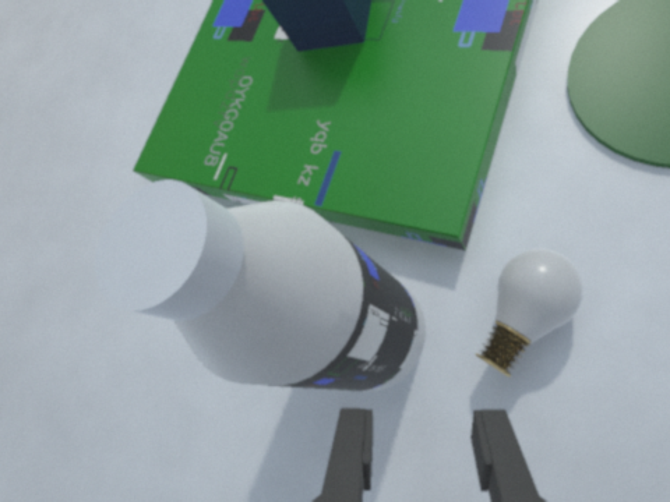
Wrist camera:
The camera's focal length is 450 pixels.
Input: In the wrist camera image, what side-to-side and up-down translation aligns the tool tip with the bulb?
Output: Right 0.044 m, up 0.016 m
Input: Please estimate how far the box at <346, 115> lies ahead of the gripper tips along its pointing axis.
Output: Approximately 0.146 m
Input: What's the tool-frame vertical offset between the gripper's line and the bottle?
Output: Up 0.053 m
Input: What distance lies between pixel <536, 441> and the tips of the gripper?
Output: Approximately 0.071 m
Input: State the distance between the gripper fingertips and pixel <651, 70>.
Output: Approximately 0.193 m
